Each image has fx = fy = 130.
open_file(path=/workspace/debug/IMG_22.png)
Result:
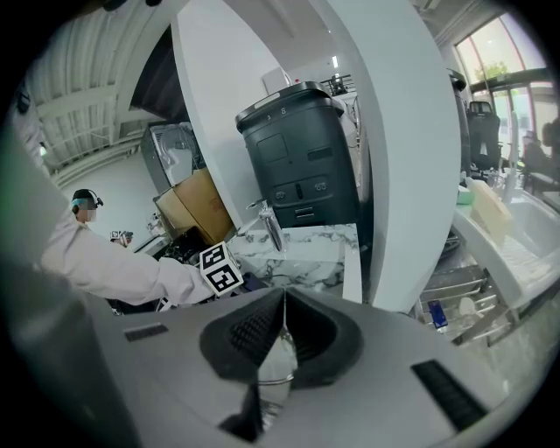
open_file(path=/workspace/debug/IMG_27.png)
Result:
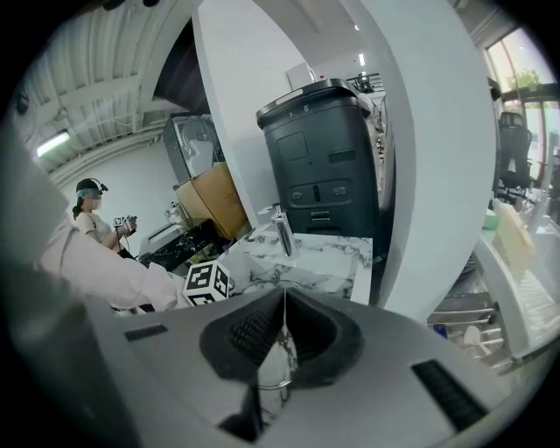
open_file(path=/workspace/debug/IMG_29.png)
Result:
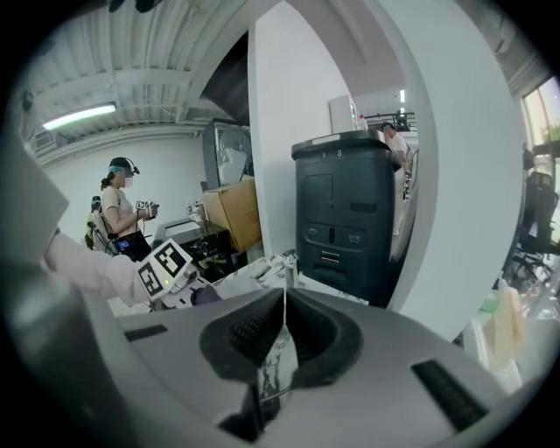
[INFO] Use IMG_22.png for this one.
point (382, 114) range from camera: 19.7 centimeters
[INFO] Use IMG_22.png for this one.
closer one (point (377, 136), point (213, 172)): point (377, 136)
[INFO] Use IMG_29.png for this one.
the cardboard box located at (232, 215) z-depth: 82.1 centimeters
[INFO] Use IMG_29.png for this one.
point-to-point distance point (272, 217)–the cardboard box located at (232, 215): 25.5 centimeters
